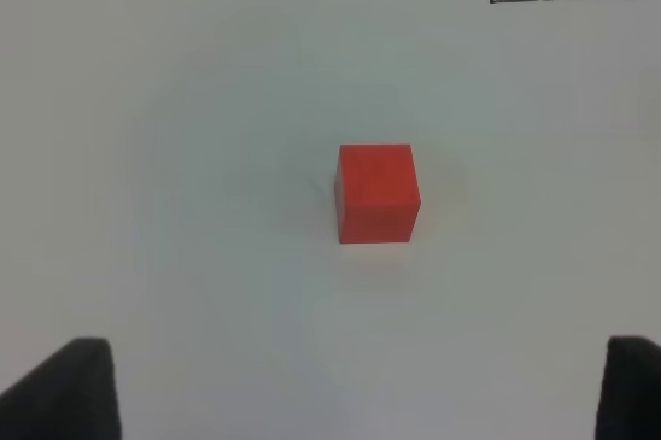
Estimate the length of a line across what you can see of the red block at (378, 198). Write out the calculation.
True size ≈ 5.3 cm
Opposite edges: (378, 145), (378, 242)
Size in the image = 242 - 145 = 97 px
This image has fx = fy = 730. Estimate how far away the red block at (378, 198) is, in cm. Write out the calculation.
Distance = focal length * true size / size in the image = 730 * 5.3 / 97 = 39.9 cm
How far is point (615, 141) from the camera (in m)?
0.457
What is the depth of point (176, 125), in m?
0.439
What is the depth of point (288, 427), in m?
0.336
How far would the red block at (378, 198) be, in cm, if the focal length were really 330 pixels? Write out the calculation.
Distance = focal length * true size / size in the image = 330 * 5.3 / 97 = 18.0 cm
